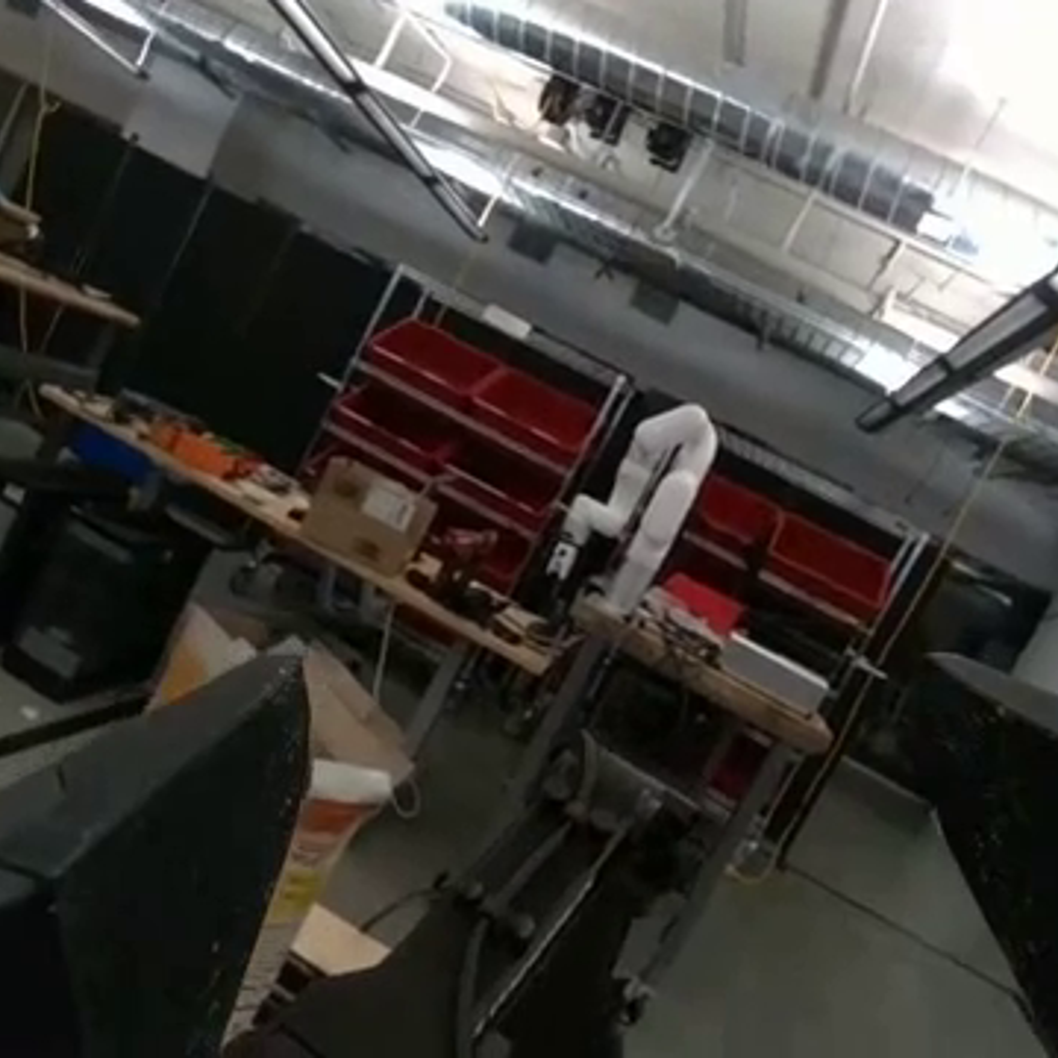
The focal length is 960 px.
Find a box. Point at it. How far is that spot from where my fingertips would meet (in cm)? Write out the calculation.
Where the fingertips would meet: pixel (632, 704), depth ~ 11.0 cm
Box: pixel (371, 515), depth ~ 291.4 cm
Ahead = object depth - fingertip depth = 291.4 - 11.0 = 280.4 cm
Right of the fingertips ~ -53.6 cm
Down from the fingertips ~ -8.6 cm
Total distance = sqrt(ahead**2 + right**2 + down**2) = sqrt(280.4**2 + (-53.6)**2 + (-8.6)**2) = 285.6 cm
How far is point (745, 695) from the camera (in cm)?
252.7
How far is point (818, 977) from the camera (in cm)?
356.1
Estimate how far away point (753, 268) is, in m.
4.62
